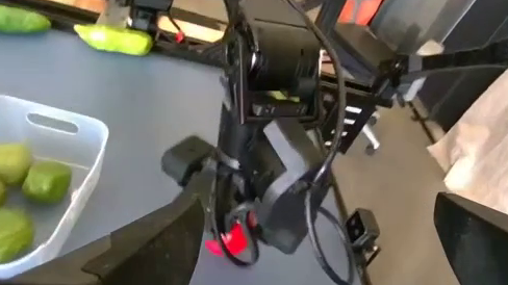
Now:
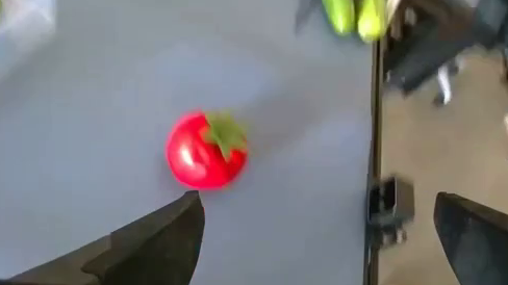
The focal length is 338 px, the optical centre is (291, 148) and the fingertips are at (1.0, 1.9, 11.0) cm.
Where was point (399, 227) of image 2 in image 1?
[373, 243]
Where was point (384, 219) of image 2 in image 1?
[362, 239]
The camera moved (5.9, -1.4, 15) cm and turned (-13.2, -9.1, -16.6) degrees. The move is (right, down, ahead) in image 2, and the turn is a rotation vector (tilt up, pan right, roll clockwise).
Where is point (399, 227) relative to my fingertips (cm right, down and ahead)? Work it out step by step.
Same point in image 1: (373, 243)
Lens distortion: small
Without the rotation = (373, 243) rotated by (13.2, 9.1, 16.6) degrees = (407, 193)
Shift in y = 193 − 227 = -34 px
Pixels from centre = 193 − 148 = 45 px
Depth = (focal length × move down − pixels from centre × move ahead) ÷ shift = (338 × (-1.4) − 45 × 15) ÷ (-34) = (-473.2 − 675) ÷ (-34) = -1148.2 ÷ (-34) = 33.8 cm
Right of the camera = (x − centre x) × depth ÷ focal length = (399 − 291) × 33.8 ÷ 338 = 10.8 cm
Down from the camera = (y − centre y) × depth ÷ focal length = (227 − 148) × 33.8 ÷ 338 = 7.9 cm
Offset = (right, down, depth) − fingertips = (10.8, 7.9, 33.8) − (1.0, 1.9, 11.0) = (9.8, 6.0, 22.8) cm
Would closing now pinch that exact spot? no
